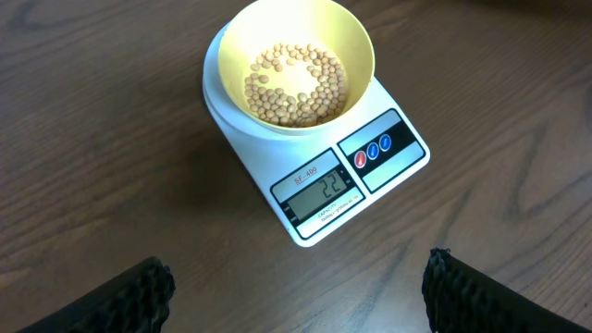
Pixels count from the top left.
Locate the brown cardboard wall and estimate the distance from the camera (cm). I don't see the brown cardboard wall anywhere in the frame.
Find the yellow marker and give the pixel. I can't see the yellow marker here.
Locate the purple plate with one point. This image doesn't seem to have a purple plate in it.
Give a pixel on a pale-yellow bowl, and its distance along the optical axis in cm. (289, 55), 27.6 cm
If I'm looking through this camera, how far away is the white scale at (370, 157) (cm)? It's 27.5 cm away.
Any idea how far the spot at pixel (220, 110) is from the spot at pixel (540, 80) (cm)? Roughly 33.9 cm in a straight line.
How far back from the lens is the spot at pixel (547, 273) (cm)? About 26.8 cm.
